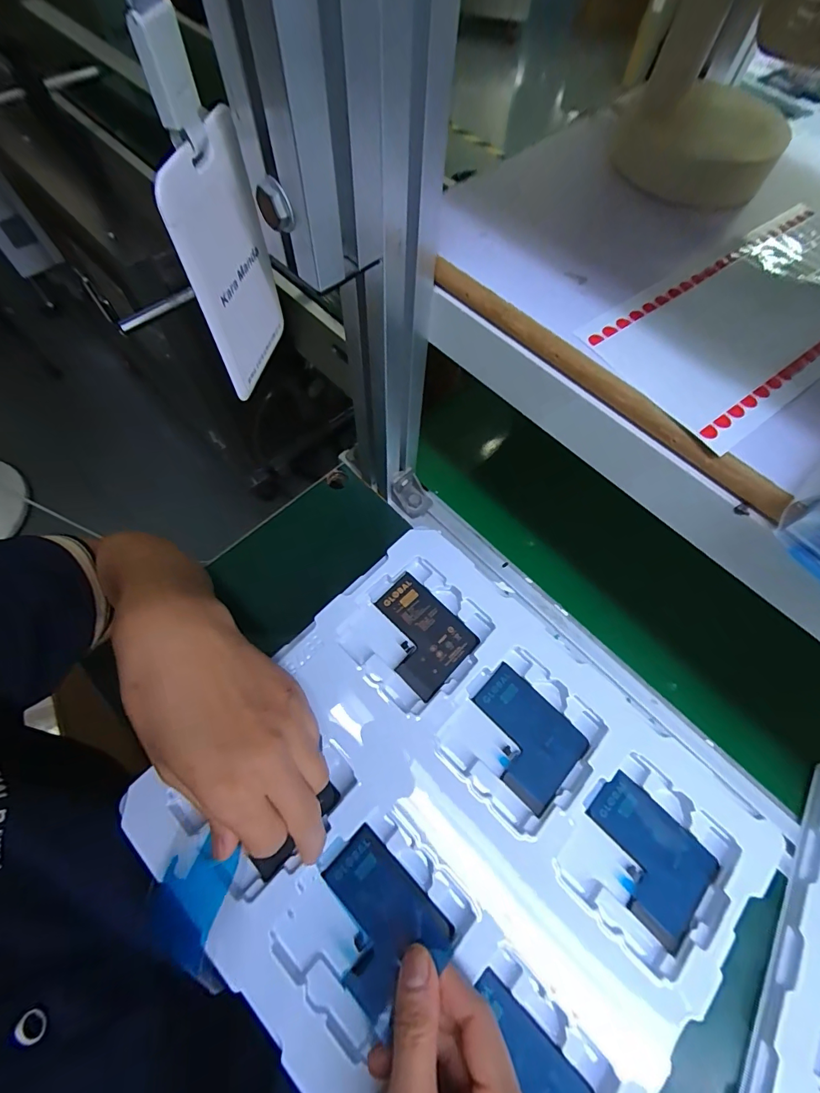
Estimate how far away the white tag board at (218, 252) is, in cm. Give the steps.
Edges: (186, 139), (253, 389)
True span ≈ 12.5 cm
Apparent span = sqrt((253 - 186)^2 + (389 - 139)^2) = 259 px
Focal length ≈ 430 px
Distance = focal length * true span / apparent span = 430 * 12.5 / 259 = 20.8 cm
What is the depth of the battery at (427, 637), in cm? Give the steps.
Edges: (378, 598), (453, 672)
True span ≈ 7.9 cm
Apparent span = sqrt((453 - 378)^2 + (672 - 598)^2) = 105 px
Distance = focal length * true span / apparent span = 430 * 7.9 / 105 = 32.4 cm
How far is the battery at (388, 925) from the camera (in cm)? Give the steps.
Edges: (340, 851), (440, 971)
True span ≈ 9.2 cm
Apparent span = sqrt((440 - 340)^2 + (971 - 851)^2) = 156 px
Distance = focal length * true span / apparent span = 430 * 9.2 / 156 = 25.4 cm
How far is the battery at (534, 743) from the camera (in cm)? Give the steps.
Edges: (477, 693), (565, 780)
True span ≈ 8.6 cm
Apparent span = sqrt((565 - 477)^2 + (780 - 693)^2) = 124 px
Distance = focal length * true span / apparent span = 430 * 8.6 / 124 = 29.8 cm
